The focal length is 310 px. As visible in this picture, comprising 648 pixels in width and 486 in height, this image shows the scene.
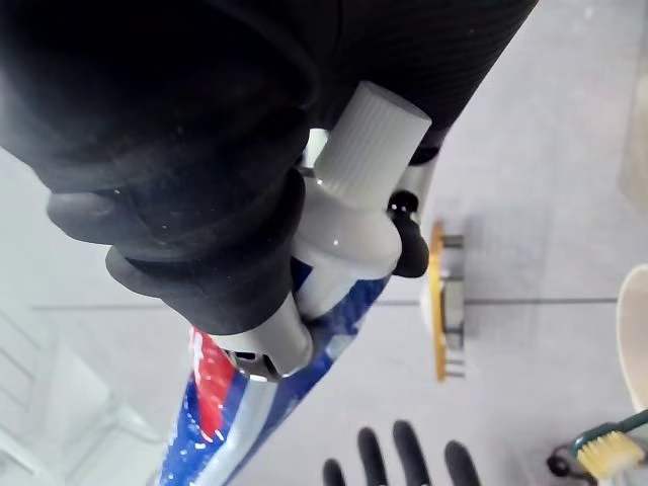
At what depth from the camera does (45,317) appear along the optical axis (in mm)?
1177

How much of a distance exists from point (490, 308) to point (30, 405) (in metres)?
1.66

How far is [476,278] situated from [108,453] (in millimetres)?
1547

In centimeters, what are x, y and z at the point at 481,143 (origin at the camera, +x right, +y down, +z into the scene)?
(22.5, -15.1, 41.1)

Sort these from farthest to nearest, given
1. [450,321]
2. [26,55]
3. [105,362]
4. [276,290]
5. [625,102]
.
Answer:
[105,362] > [450,321] > [625,102] > [276,290] > [26,55]

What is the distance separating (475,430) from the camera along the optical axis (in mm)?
783

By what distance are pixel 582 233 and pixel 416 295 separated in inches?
10.63

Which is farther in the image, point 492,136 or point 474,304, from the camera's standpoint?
point 474,304

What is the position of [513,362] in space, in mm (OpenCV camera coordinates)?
(399, 215, 609)

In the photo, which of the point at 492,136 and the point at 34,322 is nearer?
the point at 492,136

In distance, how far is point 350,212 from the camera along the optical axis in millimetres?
91

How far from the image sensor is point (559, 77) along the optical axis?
0.34m

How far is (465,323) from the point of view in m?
0.60

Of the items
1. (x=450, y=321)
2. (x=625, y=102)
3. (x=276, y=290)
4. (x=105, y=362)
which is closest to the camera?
(x=276, y=290)

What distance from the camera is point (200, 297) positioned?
70mm

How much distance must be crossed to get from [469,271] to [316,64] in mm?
540

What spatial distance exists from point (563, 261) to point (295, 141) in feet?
1.80

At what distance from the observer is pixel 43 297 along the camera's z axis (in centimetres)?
112.2

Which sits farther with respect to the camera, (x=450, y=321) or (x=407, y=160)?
(x=450, y=321)

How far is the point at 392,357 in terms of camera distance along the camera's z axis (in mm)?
737

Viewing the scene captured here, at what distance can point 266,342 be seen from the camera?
86 millimetres

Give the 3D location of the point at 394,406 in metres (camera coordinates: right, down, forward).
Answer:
(0.224, 0.420, 0.851)

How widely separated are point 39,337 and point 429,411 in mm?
1444
